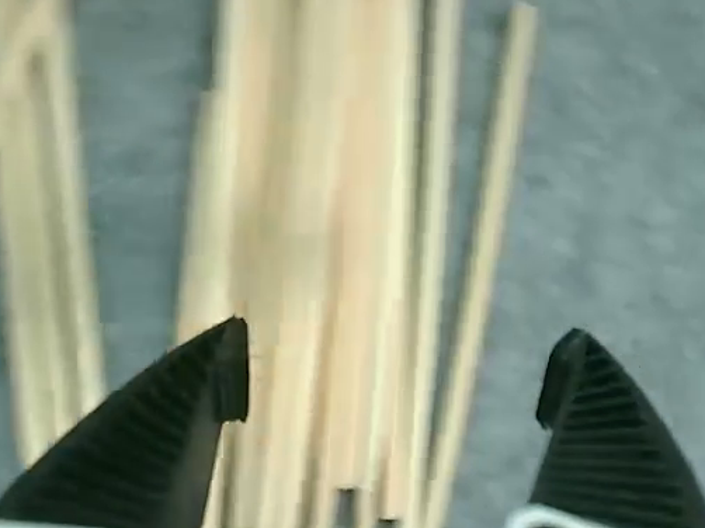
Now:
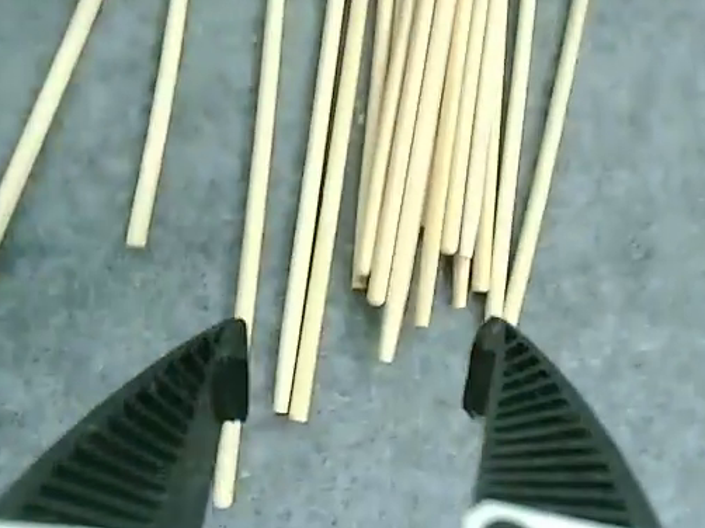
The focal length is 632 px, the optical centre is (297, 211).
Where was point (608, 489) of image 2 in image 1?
on the gripper
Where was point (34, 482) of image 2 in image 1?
on the gripper
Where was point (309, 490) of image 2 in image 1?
out of view
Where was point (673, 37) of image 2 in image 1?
[622, 159]
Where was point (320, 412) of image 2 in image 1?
out of view
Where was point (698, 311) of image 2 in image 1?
hidden
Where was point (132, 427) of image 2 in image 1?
on the gripper
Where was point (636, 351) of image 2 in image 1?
out of view
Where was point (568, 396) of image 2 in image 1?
on the gripper
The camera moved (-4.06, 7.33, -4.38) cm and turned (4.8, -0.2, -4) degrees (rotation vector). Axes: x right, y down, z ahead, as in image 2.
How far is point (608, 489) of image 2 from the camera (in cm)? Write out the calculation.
In image 1: it moves with the camera, so can't triangulate
Depth by eye ≈ 8.2 cm
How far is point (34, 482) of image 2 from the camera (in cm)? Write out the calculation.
In image 1: it moves with the camera, so can't triangulate
Depth by eye ≈ 8.4 cm
